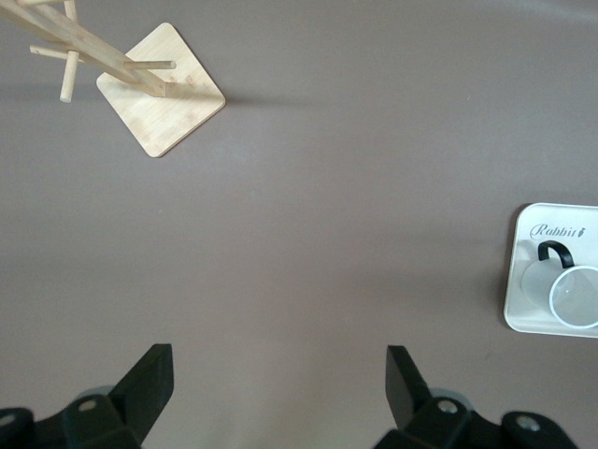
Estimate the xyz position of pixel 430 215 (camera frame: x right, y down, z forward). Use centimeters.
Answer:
(21.6, -2.2, 60.8)

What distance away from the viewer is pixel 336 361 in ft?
2.120

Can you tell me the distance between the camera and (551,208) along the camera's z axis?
0.593 m

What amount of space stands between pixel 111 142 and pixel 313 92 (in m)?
0.355

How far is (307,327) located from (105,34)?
604 mm

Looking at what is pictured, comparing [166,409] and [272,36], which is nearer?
[272,36]

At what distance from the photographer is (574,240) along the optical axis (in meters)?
0.598

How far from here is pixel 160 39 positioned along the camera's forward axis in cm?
58.9

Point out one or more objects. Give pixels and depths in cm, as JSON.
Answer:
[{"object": "cup", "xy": [572, 292], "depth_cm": 56.9}]

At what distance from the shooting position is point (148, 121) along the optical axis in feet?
1.980

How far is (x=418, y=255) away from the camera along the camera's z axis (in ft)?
2.024

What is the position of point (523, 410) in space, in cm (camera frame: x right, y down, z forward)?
(39.6, 32.4, 64.1)

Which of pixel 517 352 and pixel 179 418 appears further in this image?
pixel 179 418

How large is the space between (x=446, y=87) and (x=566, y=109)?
196 millimetres

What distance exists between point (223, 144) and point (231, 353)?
36.9cm

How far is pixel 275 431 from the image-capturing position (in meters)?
0.669

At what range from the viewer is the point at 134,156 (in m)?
0.619
